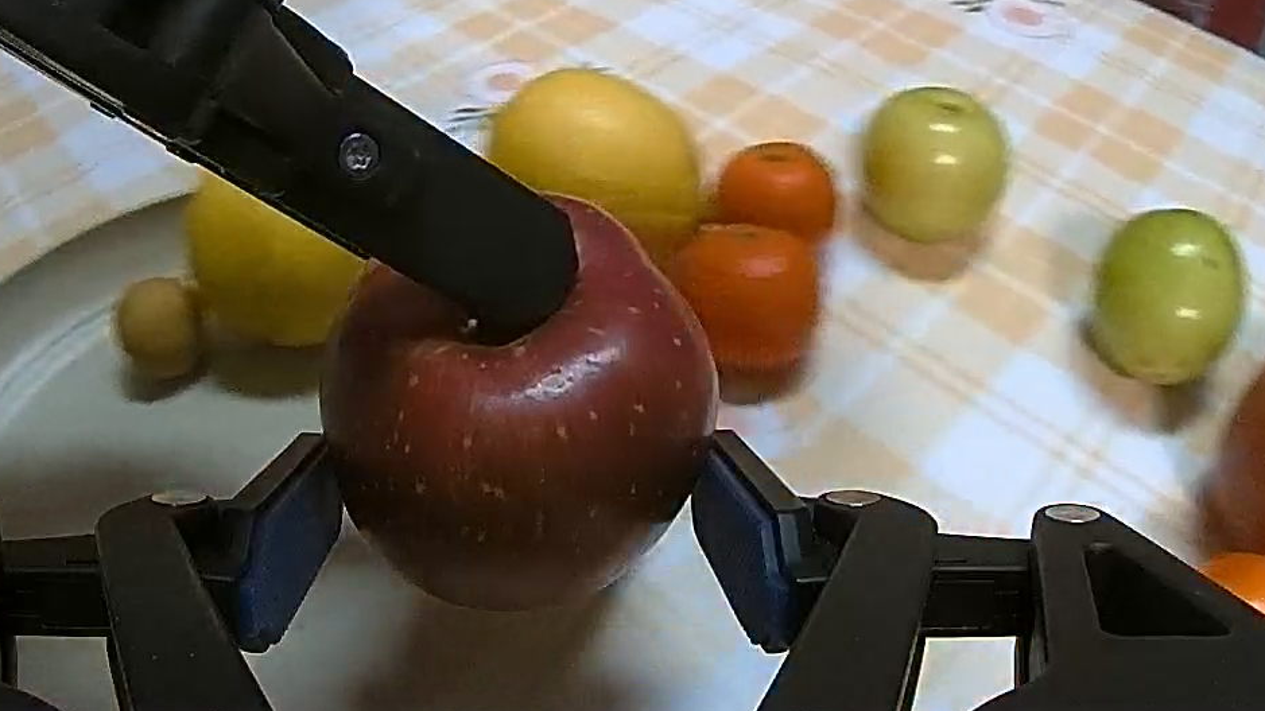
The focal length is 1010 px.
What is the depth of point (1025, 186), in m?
0.31
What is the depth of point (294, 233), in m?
0.24
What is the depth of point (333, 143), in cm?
11.4
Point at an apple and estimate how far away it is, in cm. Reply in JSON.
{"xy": [515, 430], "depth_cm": 11.4}
